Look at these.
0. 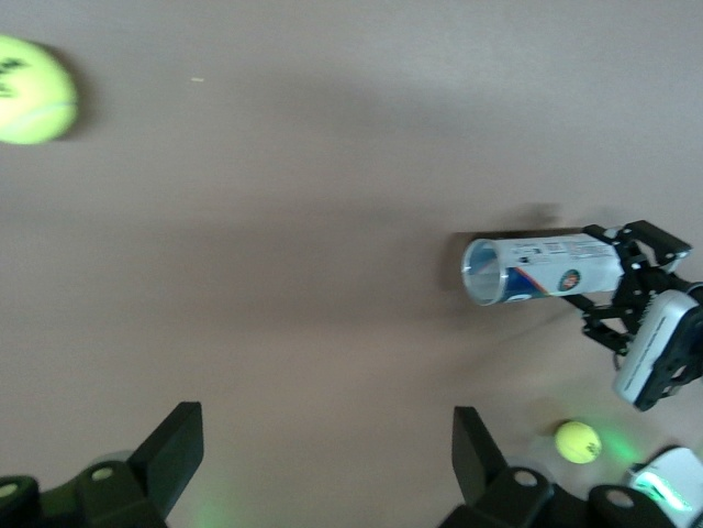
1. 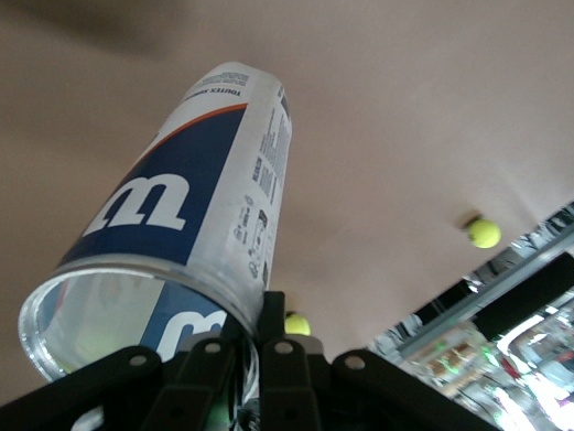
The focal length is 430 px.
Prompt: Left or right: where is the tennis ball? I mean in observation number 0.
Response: left

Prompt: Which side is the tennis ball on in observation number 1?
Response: right

